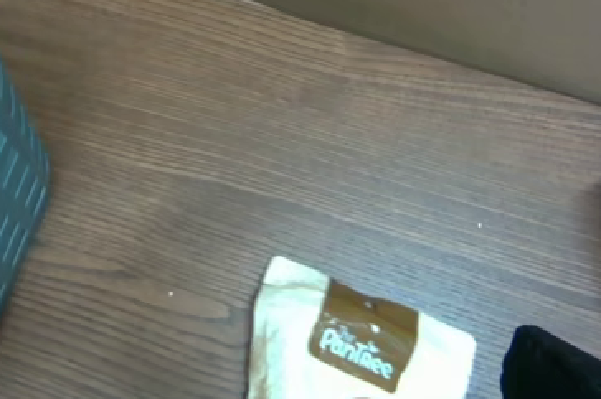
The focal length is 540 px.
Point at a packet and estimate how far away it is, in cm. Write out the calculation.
Location: (359, 375)
Opposite edges: (250, 355), (462, 397)
Apparent span = √((462 − 250)² + (397 − 355)²) = 216 px
Real span ≈ 14.5 cm
Depth = focal length × real span ÷ apparent span = 540 × 14.5 ÷ 216 = 36.2 cm
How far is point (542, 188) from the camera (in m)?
0.43
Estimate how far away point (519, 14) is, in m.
0.40
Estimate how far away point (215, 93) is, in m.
0.45
